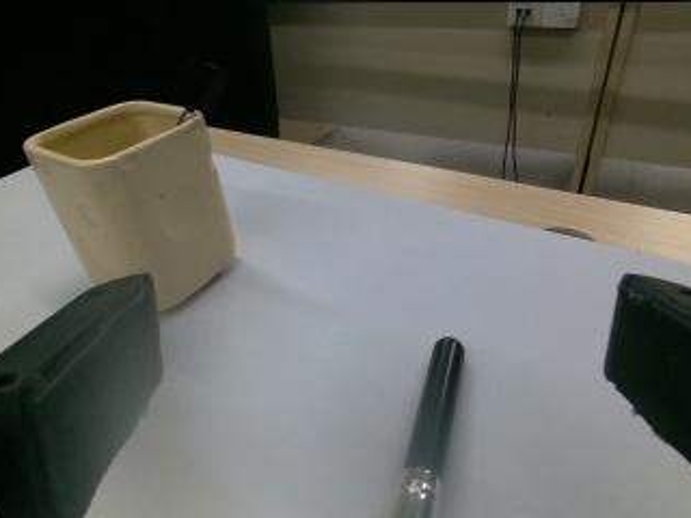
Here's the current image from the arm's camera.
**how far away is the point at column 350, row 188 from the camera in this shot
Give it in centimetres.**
41.4 centimetres, roughly.

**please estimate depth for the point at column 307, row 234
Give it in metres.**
The point at column 307, row 234 sits about 0.360 metres away.

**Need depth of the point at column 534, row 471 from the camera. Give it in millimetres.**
Close to 198 millimetres.

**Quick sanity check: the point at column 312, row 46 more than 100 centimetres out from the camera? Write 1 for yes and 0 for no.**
1

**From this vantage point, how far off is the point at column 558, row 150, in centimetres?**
Looks like 134.9 centimetres.

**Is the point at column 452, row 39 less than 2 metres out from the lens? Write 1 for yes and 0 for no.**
1

